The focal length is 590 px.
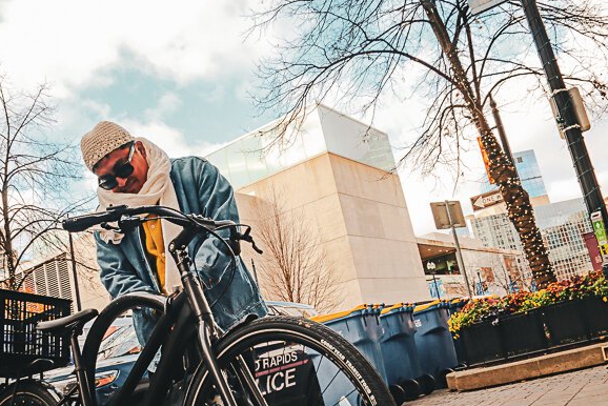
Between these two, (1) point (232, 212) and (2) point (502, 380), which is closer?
(1) point (232, 212)

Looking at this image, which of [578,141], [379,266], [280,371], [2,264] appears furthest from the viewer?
[379,266]

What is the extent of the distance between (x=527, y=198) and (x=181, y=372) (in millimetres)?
10546

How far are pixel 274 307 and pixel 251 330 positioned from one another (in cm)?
651

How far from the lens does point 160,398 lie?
2597 millimetres

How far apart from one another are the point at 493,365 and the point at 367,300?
2760 centimetres

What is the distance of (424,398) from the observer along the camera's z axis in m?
9.19

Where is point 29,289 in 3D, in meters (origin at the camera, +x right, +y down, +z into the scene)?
(-11.56, 3.66, 24.19)

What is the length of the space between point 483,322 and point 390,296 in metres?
31.9

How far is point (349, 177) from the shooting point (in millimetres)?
39959

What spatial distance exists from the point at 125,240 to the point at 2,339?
3.57 feet

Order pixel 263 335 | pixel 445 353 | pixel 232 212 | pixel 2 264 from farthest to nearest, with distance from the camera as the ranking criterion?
pixel 2 264
pixel 445 353
pixel 232 212
pixel 263 335

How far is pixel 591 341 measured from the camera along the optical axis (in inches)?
351

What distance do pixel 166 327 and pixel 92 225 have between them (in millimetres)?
605

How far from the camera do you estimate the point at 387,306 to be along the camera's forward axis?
404 inches

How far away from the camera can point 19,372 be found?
127 inches

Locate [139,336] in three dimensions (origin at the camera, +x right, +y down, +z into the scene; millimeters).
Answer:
(-975, 788, 3410)

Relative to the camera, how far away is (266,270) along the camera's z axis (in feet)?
104

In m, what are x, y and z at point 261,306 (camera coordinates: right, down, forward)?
(-0.28, 0.67, 3.78)

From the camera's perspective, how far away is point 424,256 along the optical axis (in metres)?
59.2

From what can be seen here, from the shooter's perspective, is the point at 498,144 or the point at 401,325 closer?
the point at 401,325

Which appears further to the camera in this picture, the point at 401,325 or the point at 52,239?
the point at 52,239

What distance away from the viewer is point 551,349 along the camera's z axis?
359 inches
